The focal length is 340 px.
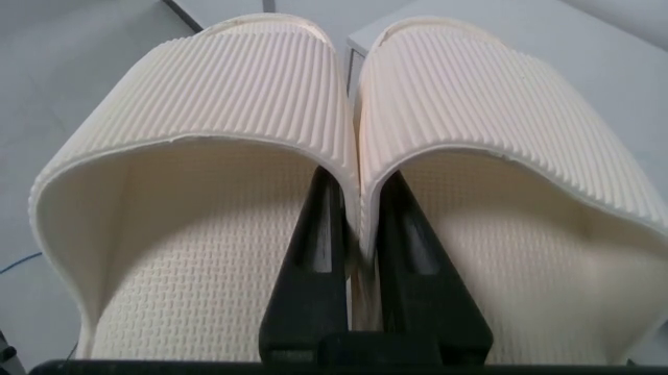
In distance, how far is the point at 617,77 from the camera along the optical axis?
45.4 centimetres

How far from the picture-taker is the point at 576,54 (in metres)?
0.478

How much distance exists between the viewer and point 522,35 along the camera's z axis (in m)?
0.502

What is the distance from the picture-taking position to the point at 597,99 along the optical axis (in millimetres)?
426

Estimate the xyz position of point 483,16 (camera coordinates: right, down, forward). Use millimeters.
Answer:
(239, -266, 527)

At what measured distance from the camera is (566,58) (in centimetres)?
47.4

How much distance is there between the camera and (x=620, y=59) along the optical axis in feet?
1.474

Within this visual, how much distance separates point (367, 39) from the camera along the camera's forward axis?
45.7 cm

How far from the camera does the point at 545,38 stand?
0.497 m

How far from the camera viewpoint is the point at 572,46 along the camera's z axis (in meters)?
0.479
